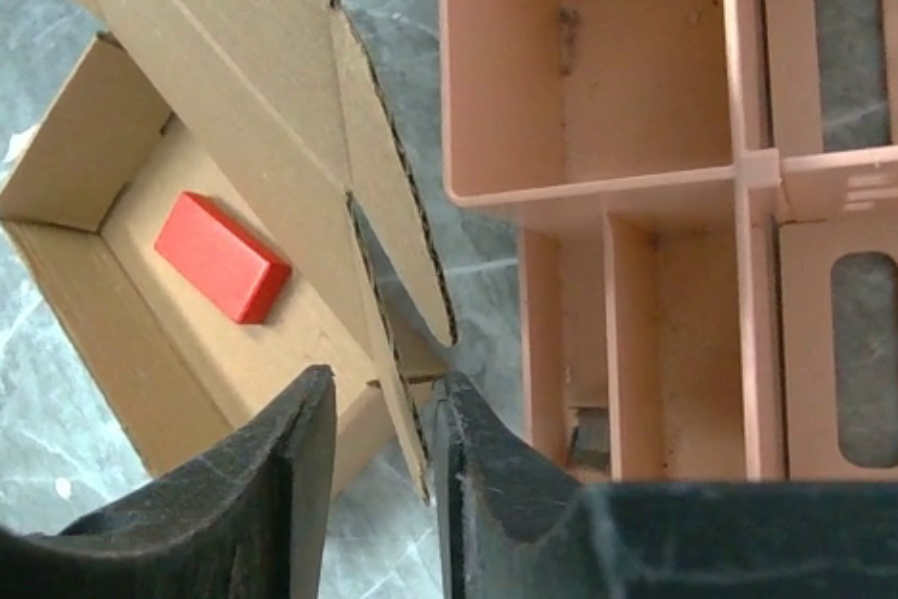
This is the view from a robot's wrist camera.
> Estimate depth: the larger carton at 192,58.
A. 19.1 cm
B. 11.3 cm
A
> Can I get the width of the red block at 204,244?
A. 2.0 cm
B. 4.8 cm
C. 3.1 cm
C
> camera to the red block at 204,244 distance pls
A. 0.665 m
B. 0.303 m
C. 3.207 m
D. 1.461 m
B
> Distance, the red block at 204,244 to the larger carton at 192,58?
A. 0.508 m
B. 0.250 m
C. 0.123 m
C
